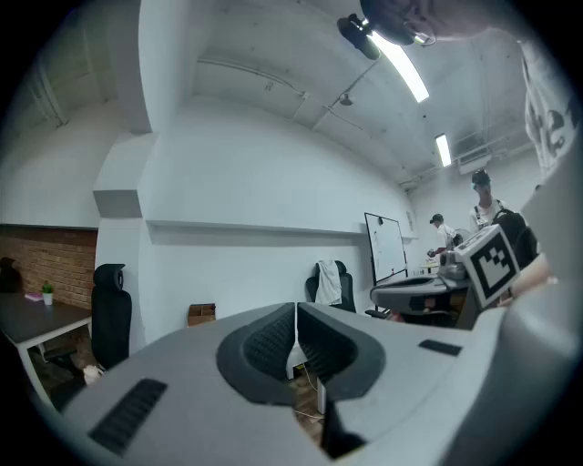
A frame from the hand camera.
Question: am i right that the surface at 366,125 is further from camera than the surface at 383,158
Options: No | Yes
Answer: No

Question: Estimate how far from the lens the surface at 282,216 is.
Options: 0.69 m | 1.16 m
Answer: 1.16 m

Question: Give me the depth of the surface at 269,254.
Options: 0.62 m | 0.33 m | 1.18 m | 0.17 m
Answer: 1.18 m

Question: What is the depth value of the surface at 414,265?
Options: 2.85 m | 6.21 m | 13.54 m
Answer: 2.85 m

Question: How far from the camera would you say the surface at 402,208 is?
Options: 2.89 m | 5.84 m
Answer: 2.89 m

